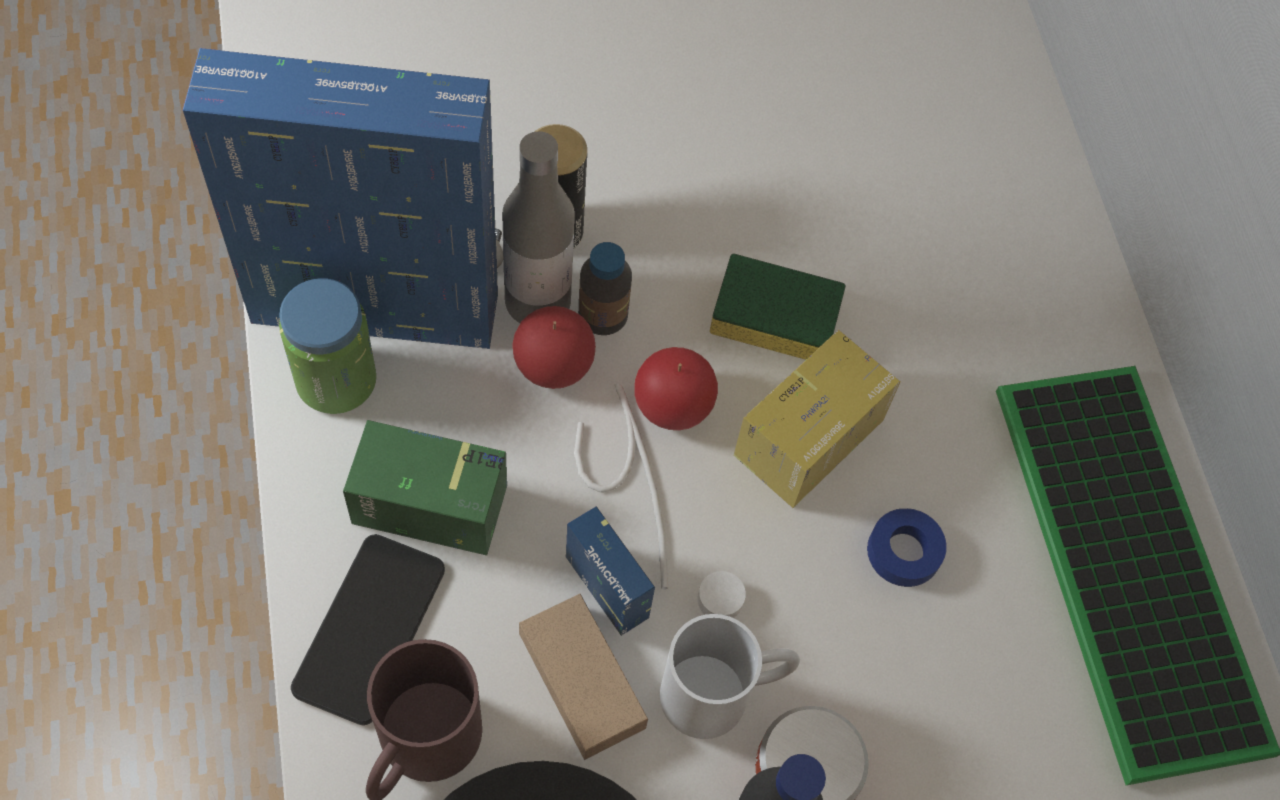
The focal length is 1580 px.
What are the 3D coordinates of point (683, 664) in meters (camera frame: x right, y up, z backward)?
(0.035, -0.214, -1.280)

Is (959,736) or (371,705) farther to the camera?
(959,736)

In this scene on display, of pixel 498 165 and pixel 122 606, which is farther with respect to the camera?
pixel 122 606

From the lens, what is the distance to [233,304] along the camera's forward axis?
7.117 feet

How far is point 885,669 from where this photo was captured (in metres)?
1.292

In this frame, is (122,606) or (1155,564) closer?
(1155,564)

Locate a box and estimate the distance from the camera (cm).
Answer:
[582,676], 124.4 cm

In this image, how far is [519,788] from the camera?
47.91 inches

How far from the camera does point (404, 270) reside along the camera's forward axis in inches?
51.11

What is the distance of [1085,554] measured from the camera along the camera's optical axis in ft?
4.367

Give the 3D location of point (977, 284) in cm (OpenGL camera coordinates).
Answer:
(31.3, 10.7, -146.7)

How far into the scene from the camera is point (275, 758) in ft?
6.204

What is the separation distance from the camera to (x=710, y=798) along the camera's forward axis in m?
1.236

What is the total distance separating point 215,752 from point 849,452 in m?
0.939

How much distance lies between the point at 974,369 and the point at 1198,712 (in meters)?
0.351

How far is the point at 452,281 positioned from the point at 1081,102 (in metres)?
0.655

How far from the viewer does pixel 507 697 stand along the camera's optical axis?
1263 mm

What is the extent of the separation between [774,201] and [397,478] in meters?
0.467
